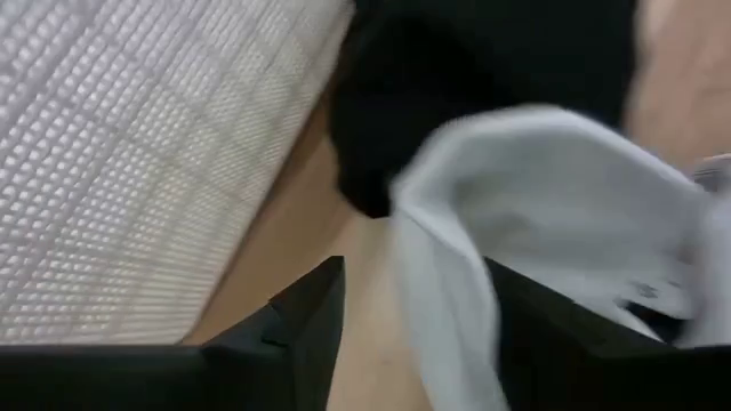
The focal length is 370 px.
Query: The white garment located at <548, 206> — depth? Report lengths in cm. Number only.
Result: 10
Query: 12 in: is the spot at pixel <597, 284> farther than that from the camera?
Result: No
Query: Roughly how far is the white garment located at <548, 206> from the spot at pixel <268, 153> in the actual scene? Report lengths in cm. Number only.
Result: 16
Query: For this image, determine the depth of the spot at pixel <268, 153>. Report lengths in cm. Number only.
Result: 21
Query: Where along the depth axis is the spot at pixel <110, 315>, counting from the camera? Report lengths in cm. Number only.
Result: 16
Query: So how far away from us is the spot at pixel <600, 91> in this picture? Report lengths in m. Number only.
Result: 0.12
